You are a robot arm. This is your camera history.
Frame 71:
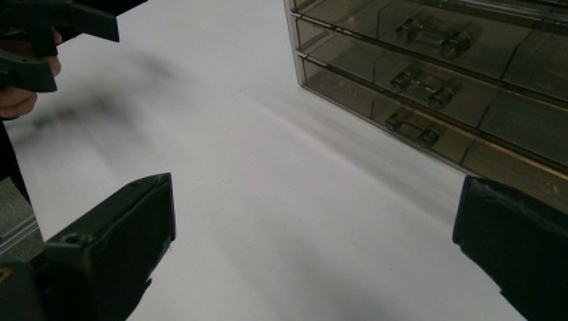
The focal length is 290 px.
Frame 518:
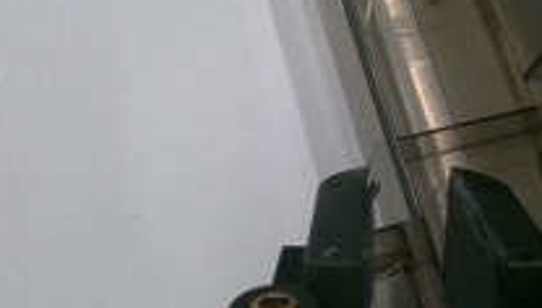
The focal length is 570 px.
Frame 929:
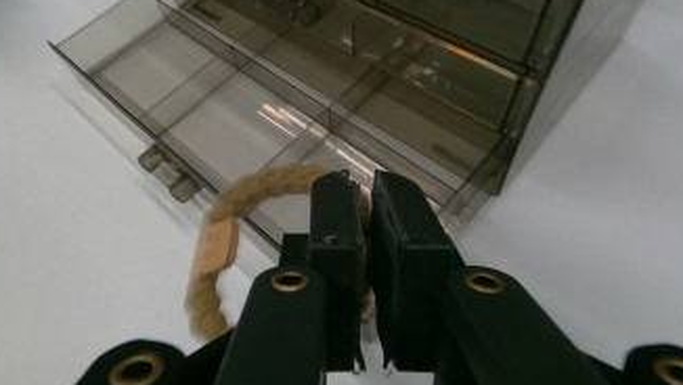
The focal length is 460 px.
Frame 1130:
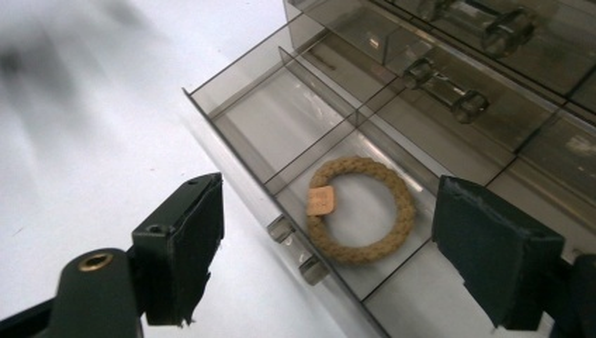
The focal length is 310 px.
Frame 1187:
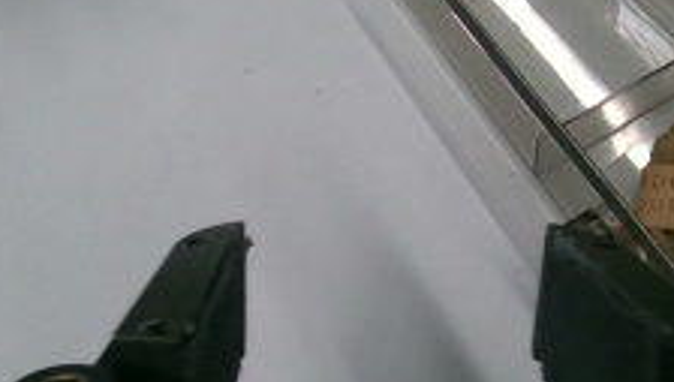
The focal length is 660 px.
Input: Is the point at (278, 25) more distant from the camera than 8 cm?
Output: Yes.
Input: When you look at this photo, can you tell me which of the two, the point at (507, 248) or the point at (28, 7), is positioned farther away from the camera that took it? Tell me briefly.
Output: My answer is the point at (28, 7).
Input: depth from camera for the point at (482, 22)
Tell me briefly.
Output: 17.6 cm from the camera.
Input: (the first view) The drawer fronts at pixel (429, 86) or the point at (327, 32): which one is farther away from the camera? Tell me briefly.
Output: I think the point at (327, 32).
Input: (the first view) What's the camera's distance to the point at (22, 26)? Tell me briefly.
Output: Around 25.3 cm.
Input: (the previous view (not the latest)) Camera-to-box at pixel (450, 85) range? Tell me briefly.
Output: I'd estimate 12.4 cm.
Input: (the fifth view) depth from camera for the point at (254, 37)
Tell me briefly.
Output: Somewhere near 19.1 cm.
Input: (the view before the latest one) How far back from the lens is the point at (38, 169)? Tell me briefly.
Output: Its depth is about 21.5 cm.
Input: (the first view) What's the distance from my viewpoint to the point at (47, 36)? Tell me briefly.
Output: I'd estimate 26.4 cm.
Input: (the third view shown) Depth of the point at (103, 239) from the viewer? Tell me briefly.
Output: Around 20.6 cm.
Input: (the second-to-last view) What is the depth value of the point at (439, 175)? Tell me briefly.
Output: 16.2 cm, roughly.
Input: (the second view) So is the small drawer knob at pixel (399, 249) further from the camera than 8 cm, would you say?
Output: Yes.
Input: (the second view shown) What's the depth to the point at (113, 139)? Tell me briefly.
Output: The camera is 15.1 cm from the point at (113, 139).
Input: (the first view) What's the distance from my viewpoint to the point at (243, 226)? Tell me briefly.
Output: Its depth is about 20.1 cm.
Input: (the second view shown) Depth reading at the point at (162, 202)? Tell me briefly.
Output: I'd estimate 14.5 cm.
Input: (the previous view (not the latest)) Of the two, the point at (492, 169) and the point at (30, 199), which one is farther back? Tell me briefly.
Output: The point at (30, 199).
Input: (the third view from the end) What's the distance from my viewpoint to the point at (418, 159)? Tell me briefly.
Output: Somewhere near 21.4 cm.
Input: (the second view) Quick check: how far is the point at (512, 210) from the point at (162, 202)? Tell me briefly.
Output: Roughly 9.0 cm in a straight line.
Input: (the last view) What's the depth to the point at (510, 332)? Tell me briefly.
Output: The camera is 14.0 cm from the point at (510, 332).
